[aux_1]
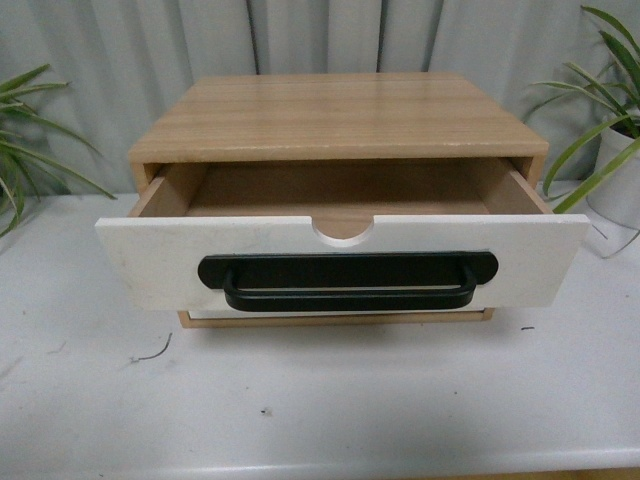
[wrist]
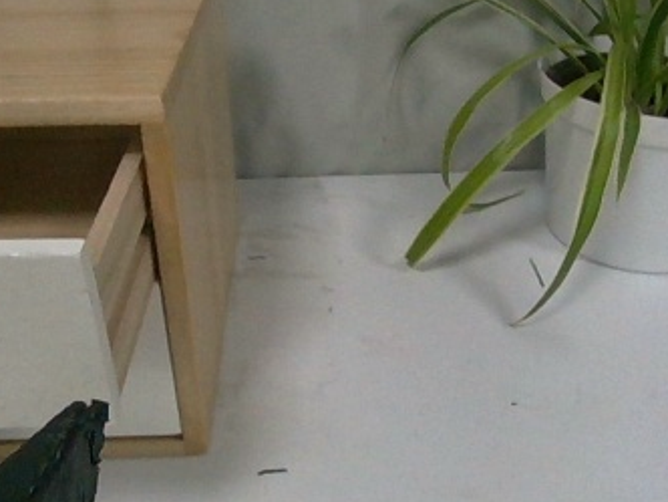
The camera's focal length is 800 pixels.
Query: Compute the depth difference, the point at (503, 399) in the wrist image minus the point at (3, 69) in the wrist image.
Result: 12.2 cm
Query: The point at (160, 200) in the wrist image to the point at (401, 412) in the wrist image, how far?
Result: 20.3 cm
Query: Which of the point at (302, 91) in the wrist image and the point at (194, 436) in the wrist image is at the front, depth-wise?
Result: the point at (194, 436) in the wrist image
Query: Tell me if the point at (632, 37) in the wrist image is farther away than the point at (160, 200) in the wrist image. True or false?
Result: true
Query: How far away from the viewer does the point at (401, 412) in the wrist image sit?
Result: 46.9 cm
